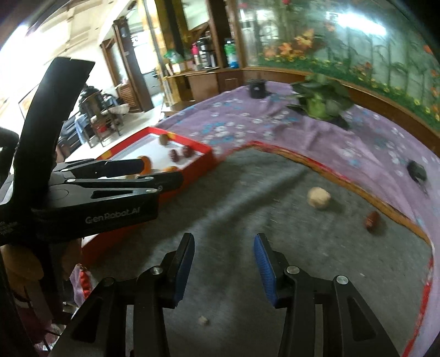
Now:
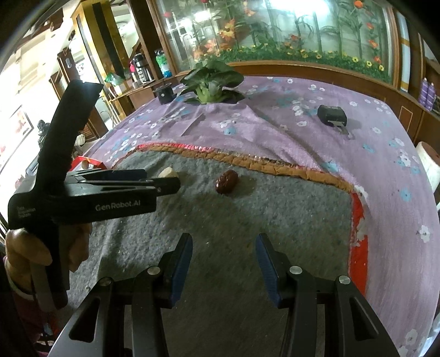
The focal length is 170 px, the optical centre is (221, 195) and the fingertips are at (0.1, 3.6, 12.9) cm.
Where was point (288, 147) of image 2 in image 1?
[398, 197]
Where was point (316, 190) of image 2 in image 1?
[415, 240]
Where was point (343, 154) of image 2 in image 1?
[424, 213]
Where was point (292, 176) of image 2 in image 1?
[405, 227]
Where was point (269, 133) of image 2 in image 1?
[387, 180]
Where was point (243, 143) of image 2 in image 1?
[371, 182]
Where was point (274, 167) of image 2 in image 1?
[396, 215]
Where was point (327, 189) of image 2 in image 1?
[420, 241]
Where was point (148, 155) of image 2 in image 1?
[277, 159]
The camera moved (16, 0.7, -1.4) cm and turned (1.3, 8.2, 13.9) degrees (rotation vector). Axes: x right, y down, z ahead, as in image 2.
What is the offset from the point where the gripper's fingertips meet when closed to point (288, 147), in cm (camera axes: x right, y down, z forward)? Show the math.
Same point in image 1: (398, 197)
Lens distortion: too large to triangulate
Depth by eye ≈ 20.4 cm
Right of the camera ≈ 8.7 cm
Down from the camera ≈ -6.3 cm
From the fingertips = (right, down, depth) - fingertips = (8.7, -6.3, 20.4) - (0.1, 3.6, 12.9) = (8.6, -9.9, 7.5) cm
Would the fingertips close on that exact spot? no
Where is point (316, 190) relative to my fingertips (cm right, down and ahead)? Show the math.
Same point in image 1: (415, 240)
Lens distortion: too large to triangulate
Depth by eye ≈ 15.5 cm
Right of the camera ≈ 9.6 cm
Down from the camera ≈ -0.5 cm
From the fingertips = (right, down, depth) - fingertips = (9.6, -0.5, 15.5) - (0.1, 3.6, 12.9) = (9.5, -4.1, 2.6) cm
Would the fingertips close on that exact spot? no
